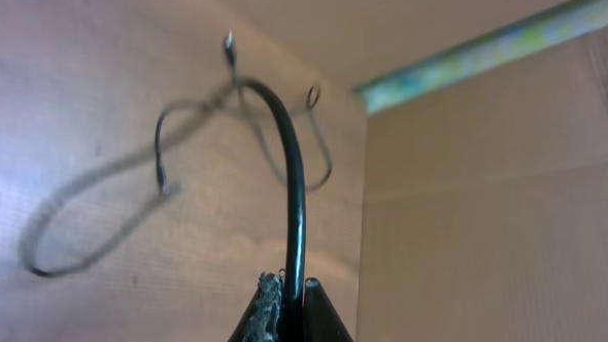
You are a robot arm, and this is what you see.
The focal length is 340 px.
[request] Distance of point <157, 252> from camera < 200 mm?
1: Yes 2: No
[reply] 2: No
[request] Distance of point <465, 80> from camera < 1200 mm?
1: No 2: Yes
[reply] 2: Yes
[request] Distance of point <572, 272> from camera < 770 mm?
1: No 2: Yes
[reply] 2: Yes
